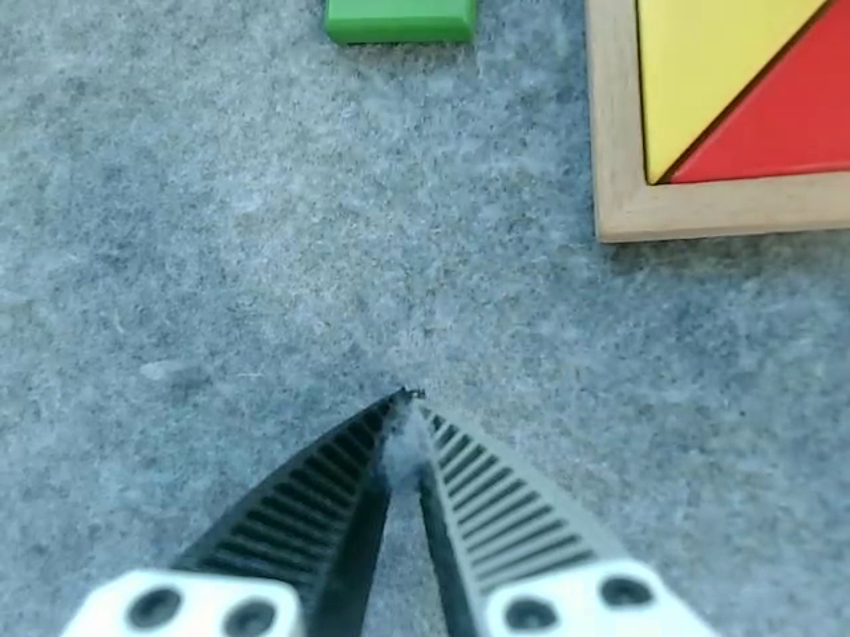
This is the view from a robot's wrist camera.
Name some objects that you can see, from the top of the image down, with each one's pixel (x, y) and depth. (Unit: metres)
- yellow triangle block: [697, 56]; 0.124 m
- wooden puzzle tray: [716, 117]; 0.122 m
- red triangle block: [796, 120]; 0.119 m

